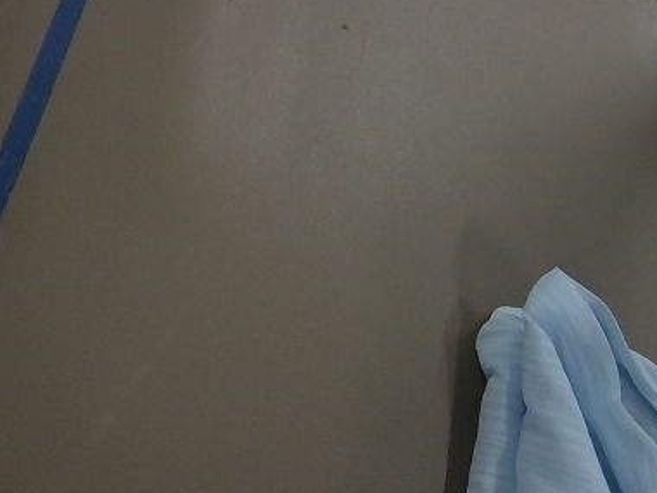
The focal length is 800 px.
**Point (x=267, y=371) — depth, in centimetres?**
32.5 centimetres

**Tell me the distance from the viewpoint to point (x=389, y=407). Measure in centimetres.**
34.9 centimetres

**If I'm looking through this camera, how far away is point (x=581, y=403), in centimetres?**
37.6 centimetres

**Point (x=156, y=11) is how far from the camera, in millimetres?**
337 millimetres

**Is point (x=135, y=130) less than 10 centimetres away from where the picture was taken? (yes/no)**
no

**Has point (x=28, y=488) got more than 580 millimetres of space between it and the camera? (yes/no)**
no

